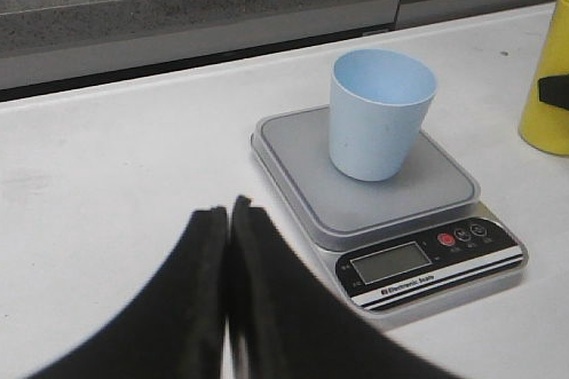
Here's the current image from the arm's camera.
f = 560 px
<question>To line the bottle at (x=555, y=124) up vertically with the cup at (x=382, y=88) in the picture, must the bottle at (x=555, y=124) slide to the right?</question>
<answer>No.</answer>
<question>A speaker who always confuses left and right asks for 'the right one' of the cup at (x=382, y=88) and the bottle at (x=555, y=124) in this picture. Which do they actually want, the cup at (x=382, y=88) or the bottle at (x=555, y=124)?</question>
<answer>The cup.</answer>
